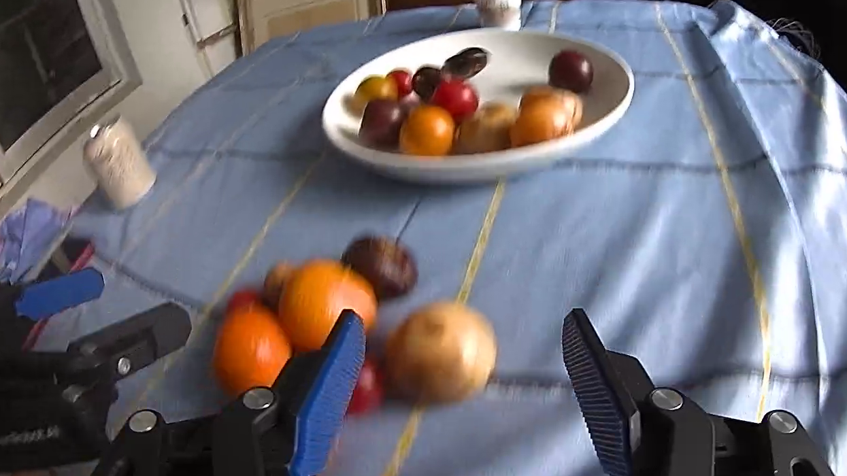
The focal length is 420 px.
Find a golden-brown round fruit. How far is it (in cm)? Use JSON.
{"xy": [441, 353], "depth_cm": 15.7}
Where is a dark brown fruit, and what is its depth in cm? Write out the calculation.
Pixel: (377, 258)
Opposite edges: (357, 238), (409, 291)
Apparent size = sqrt((409 - 357)^2 + (291 - 238)^2) = 74 px
Physical size: about 3.7 cm
Distance = focal length * physical size / apparent size = 420 * 3.7 / 74 = 21.0 cm
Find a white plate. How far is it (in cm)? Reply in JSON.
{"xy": [521, 56], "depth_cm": 40.9}
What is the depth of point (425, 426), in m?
0.162
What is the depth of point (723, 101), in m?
0.315
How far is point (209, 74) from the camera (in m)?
1.370
